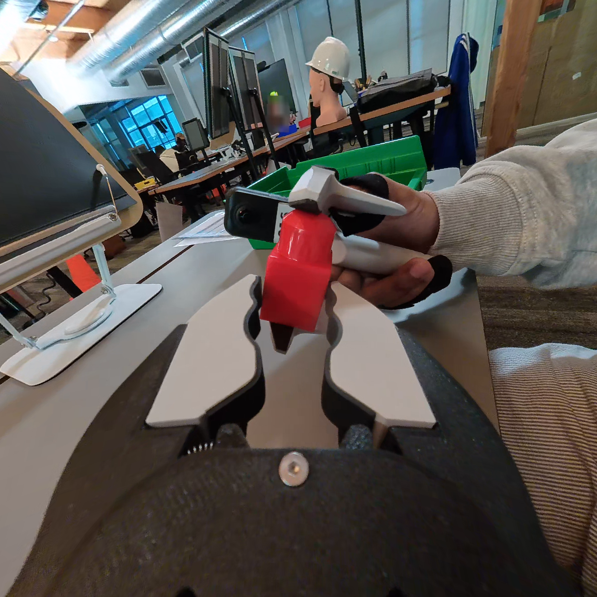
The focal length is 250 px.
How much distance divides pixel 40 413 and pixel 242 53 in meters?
1.570

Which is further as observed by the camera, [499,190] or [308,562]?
[499,190]

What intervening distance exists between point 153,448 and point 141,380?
0.023 meters

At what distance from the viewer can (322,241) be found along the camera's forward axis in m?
0.117

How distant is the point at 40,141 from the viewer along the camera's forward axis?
34.8 cm

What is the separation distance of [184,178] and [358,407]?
2.985 m

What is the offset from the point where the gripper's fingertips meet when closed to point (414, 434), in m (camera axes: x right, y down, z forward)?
(0.029, 0.042, -0.085)

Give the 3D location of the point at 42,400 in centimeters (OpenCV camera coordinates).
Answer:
(-30.7, 12.2, 30.1)

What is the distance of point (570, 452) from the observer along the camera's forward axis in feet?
0.656

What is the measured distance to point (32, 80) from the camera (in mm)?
4878

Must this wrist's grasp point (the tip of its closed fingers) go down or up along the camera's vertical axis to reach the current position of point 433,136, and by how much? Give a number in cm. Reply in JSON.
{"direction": "up", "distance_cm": 104.7}

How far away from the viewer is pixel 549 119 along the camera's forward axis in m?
3.026

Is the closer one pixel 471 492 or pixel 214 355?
pixel 471 492

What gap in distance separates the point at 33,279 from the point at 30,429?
17.606 feet

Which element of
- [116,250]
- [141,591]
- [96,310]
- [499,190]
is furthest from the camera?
[116,250]

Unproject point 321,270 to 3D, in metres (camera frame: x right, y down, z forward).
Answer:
(0.011, -0.013, 0.119)

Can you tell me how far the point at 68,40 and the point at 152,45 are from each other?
172.9 centimetres

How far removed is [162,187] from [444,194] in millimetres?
2711

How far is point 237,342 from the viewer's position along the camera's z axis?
0.281 feet

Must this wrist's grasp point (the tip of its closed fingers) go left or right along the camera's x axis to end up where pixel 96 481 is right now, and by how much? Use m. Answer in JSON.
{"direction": "left", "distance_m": 0.040}

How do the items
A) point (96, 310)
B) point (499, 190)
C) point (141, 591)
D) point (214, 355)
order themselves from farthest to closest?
point (96, 310) → point (499, 190) → point (214, 355) → point (141, 591)

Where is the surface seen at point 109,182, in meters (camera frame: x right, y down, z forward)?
(-0.297, -0.183, 0.395)

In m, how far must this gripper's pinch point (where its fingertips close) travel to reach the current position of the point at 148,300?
0.398

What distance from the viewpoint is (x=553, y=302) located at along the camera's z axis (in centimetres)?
106.0

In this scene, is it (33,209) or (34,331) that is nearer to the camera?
(33,209)

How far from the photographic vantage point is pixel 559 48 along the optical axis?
8.906 feet

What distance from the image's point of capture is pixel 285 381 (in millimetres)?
225
